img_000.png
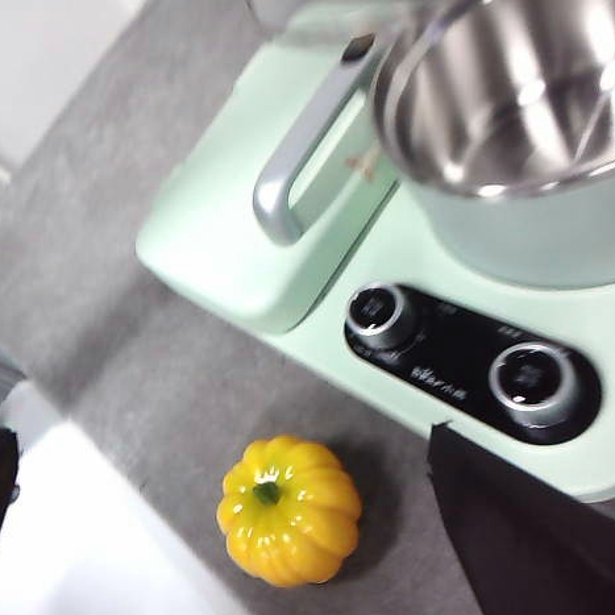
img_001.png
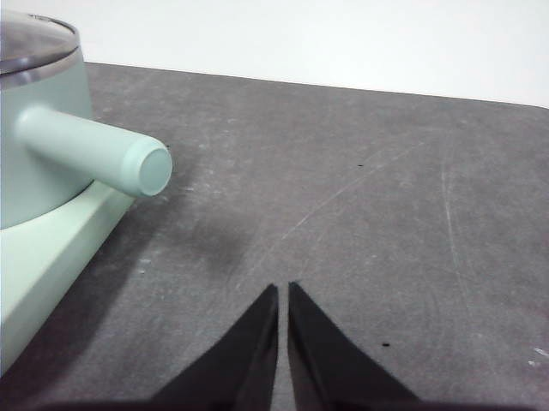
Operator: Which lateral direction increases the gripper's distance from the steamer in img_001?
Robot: right
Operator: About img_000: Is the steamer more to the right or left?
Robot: right
